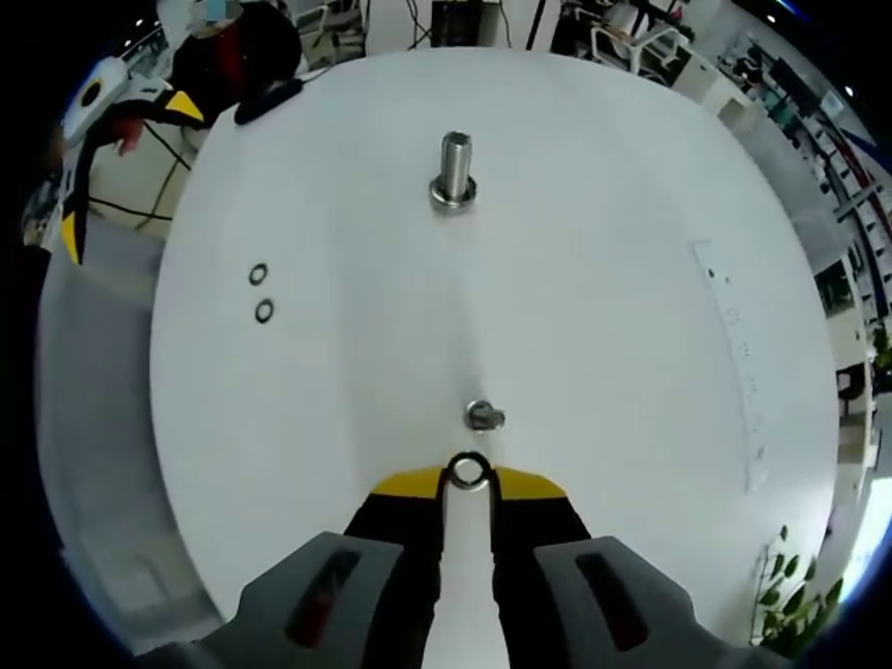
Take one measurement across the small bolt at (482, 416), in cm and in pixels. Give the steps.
Actual span: about 2.5 cm
Edge pixels: (464, 416), (503, 416)
Apparent span = 503 - 464 = 39 px
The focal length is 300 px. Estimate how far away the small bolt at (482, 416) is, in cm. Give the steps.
Distance from the camera = focal length * actual span / apparent span = 300 * 2.5 / 39 = 19.2 cm
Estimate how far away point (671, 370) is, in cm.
19.8
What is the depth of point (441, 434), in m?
0.18
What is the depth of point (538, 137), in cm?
25.0
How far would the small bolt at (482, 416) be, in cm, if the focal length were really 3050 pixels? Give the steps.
Distance from the camera = focal length * actual span / apparent span = 3050 * 2.5 / 39 = 195.5 cm
